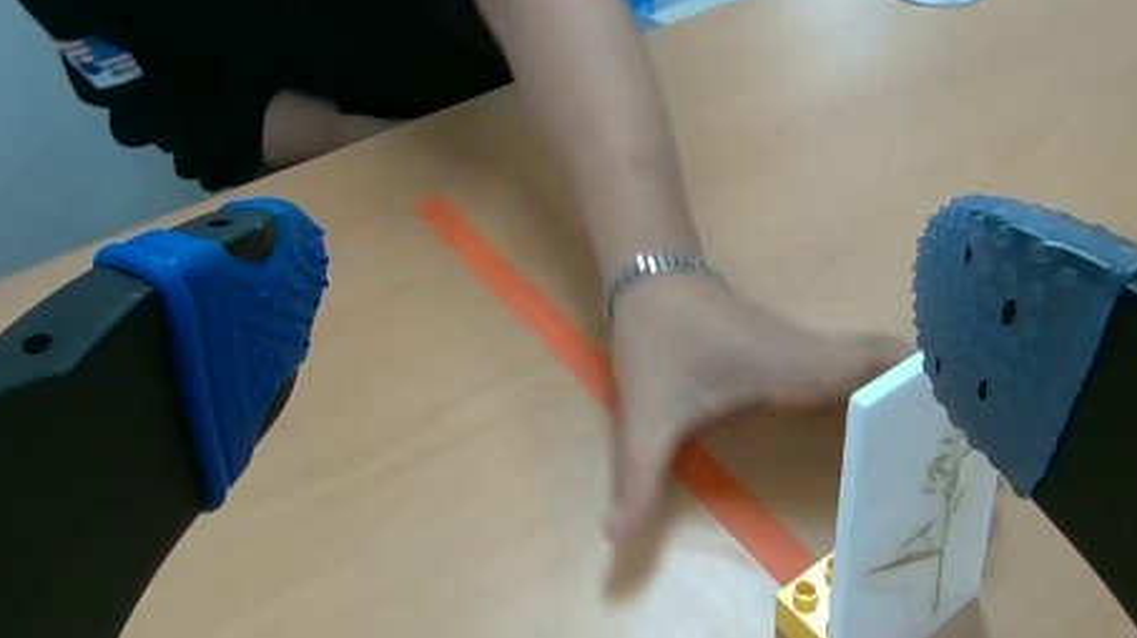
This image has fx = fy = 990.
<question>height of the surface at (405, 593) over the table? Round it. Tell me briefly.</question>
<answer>Its height is 0 centimeters.</answer>
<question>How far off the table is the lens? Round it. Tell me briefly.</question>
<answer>It's 35 centimeters up.</answer>
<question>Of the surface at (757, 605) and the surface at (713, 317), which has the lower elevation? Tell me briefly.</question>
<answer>It's the surface at (757, 605).</answer>
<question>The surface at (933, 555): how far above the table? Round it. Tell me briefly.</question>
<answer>Its height is 5 centimeters.</answer>
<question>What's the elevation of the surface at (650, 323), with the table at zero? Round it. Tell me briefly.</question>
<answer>It's 5 centimeters up.</answer>
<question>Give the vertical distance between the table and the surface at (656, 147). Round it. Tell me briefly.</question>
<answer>Its height is 8 centimeters.</answer>
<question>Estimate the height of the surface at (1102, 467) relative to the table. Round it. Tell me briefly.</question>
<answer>It's 26 centimeters up.</answer>
